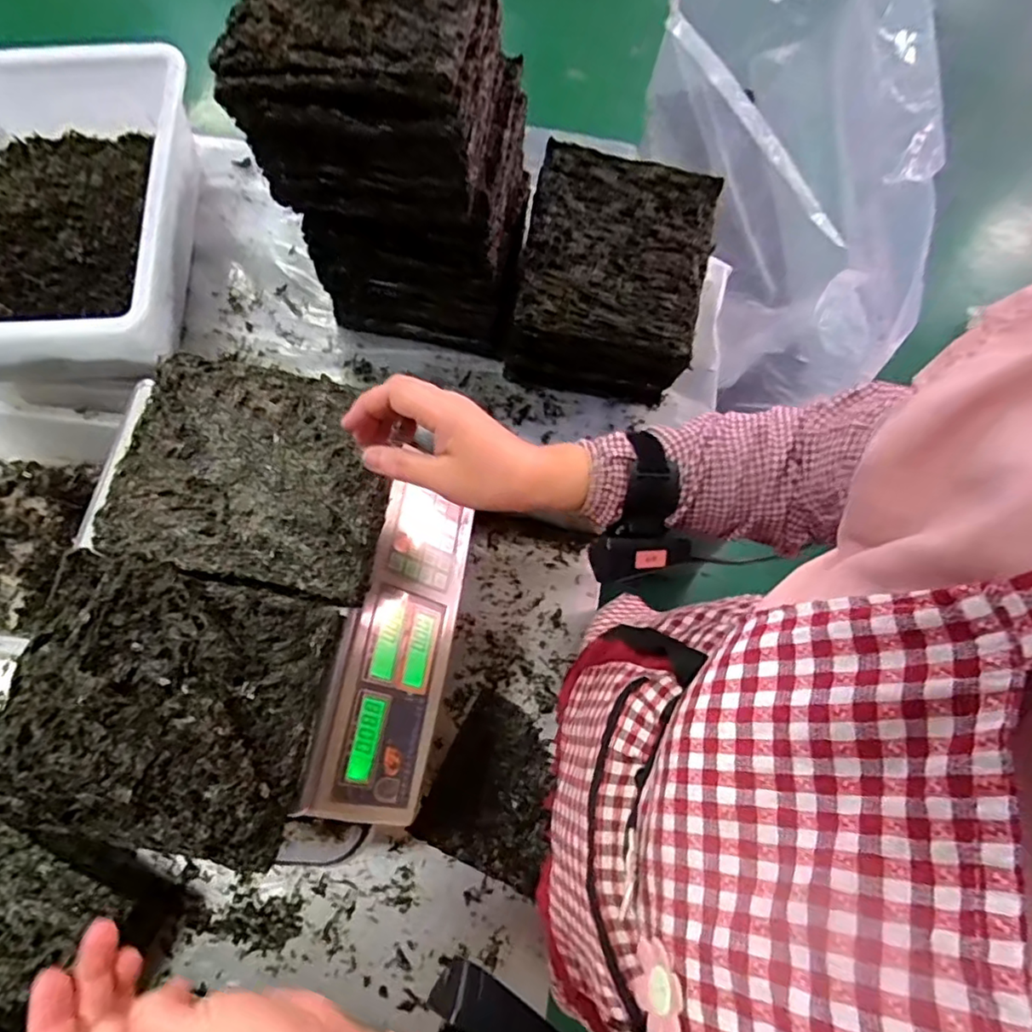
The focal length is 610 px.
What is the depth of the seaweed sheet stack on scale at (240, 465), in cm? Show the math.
Edge pixels: (120, 459), (385, 515)
Physical size ≈ 21.2 cm
Size in pixels = √((385 − 120)² + (515 − 459)²) = 271 px
Distance from the camera = focal length × physical size / size in pixels = 610 × 21.2 / 271 = 47.7 cm
